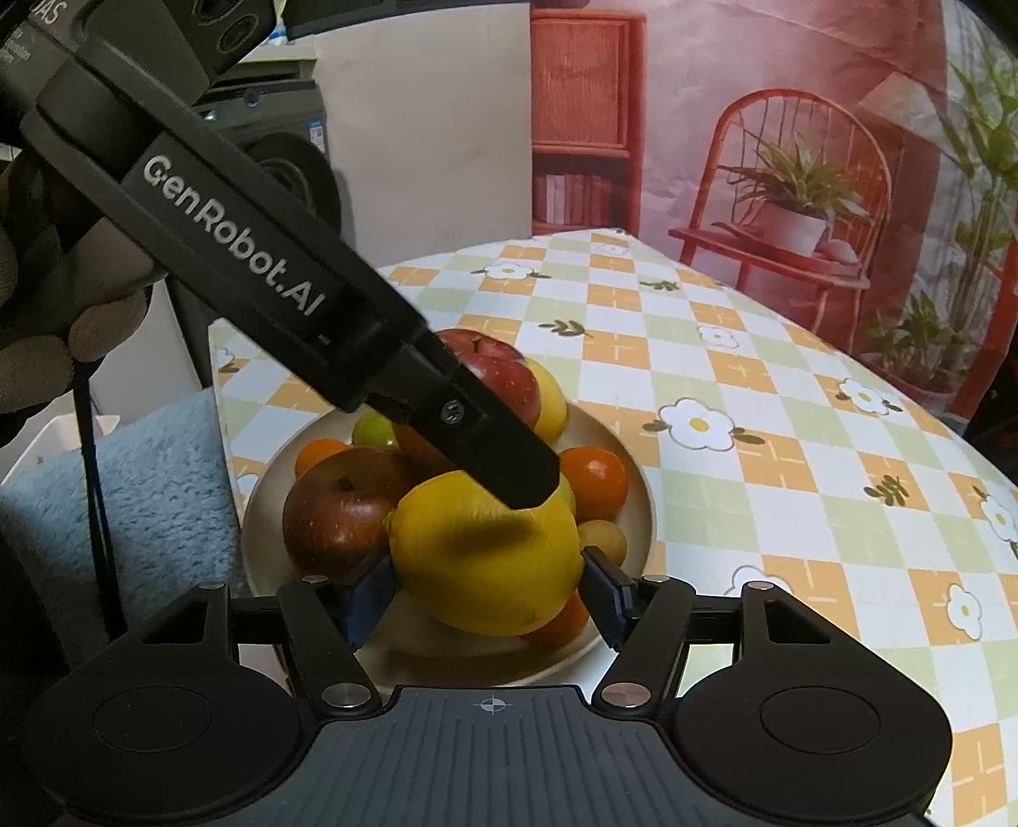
**A robot computes the horizontal offset from the orange at pixel 599,478 to the apple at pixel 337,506 in image pixels, with x increasing rightward. Is that offset negative or positive?**
negative

**To stop the orange at pixel 599,478 from being pushed sideways into the apple, which side of the orange at pixel 599,478 should a stopper go on, left or right, as the camera sees it?**
left

**Moving at the same steady speed straight from the camera, which could the gripper reach first, the yellow fruit at pixel 489,570 or the apple?**
the yellow fruit

